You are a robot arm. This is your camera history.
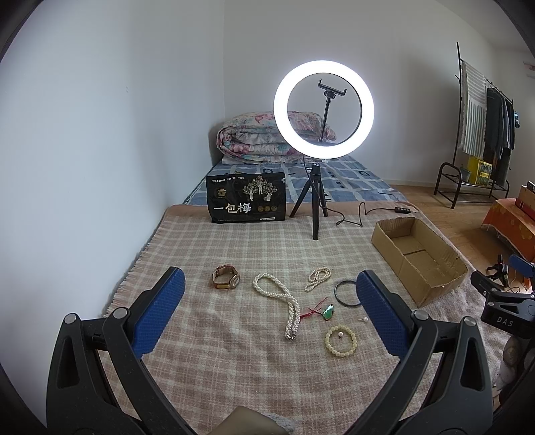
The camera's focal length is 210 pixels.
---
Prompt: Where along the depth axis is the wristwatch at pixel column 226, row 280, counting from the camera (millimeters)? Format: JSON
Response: {"value_mm": 420}

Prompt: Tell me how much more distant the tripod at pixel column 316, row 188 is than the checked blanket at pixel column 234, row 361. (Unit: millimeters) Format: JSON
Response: {"value_mm": 298}

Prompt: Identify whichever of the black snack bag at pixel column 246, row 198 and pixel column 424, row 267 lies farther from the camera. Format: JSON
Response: {"value": "black snack bag at pixel column 246, row 198"}

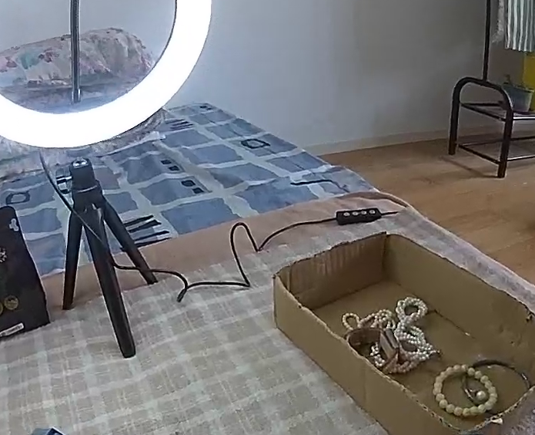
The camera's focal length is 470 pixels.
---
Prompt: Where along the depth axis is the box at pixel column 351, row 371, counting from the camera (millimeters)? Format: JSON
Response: {"value_mm": 378}

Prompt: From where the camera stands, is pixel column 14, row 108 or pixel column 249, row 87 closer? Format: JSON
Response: {"value": "pixel column 14, row 108"}

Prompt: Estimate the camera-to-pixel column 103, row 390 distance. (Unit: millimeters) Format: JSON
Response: {"value_mm": 413}

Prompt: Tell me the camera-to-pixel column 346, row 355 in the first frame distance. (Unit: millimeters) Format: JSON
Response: {"value_mm": 256}

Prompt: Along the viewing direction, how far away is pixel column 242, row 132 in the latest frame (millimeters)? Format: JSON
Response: {"value_mm": 1298}

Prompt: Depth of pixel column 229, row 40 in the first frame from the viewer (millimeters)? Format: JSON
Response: {"value_mm": 1252}

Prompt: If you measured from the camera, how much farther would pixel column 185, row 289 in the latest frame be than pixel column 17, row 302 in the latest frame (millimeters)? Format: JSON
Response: {"value_mm": 80}

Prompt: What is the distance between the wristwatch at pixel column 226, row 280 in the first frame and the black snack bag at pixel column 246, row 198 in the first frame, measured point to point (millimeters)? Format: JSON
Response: {"value_mm": 267}

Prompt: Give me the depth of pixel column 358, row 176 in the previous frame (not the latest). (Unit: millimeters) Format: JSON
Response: {"value_mm": 1112}

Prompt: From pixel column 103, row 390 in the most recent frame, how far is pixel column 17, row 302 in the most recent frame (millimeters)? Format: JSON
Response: {"value_mm": 164}

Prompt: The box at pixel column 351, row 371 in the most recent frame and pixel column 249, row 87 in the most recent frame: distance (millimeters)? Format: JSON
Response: {"value_mm": 1588}

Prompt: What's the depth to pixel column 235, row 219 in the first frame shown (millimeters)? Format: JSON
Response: {"value_mm": 623}

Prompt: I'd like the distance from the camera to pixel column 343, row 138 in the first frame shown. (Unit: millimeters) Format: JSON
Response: {"value_mm": 1669}

